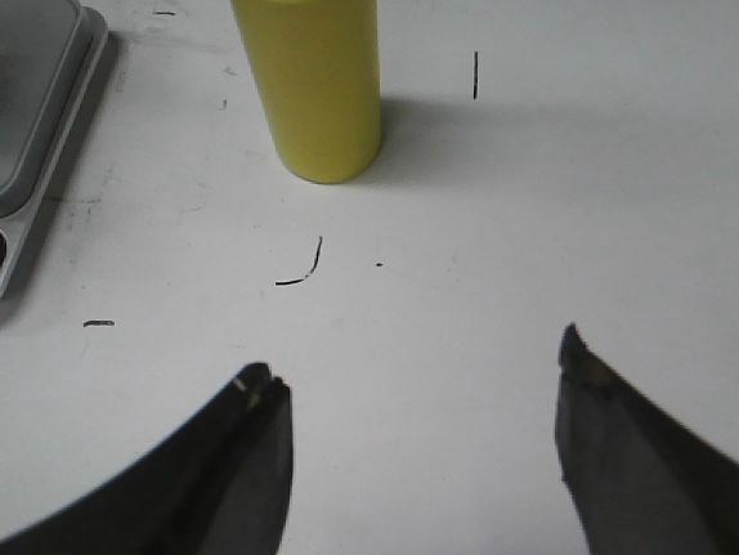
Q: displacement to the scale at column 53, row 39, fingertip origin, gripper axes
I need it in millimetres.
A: 206 left, then 45 up, then 277 forward
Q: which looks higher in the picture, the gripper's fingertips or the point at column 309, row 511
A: the gripper's fingertips
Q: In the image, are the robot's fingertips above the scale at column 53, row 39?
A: no
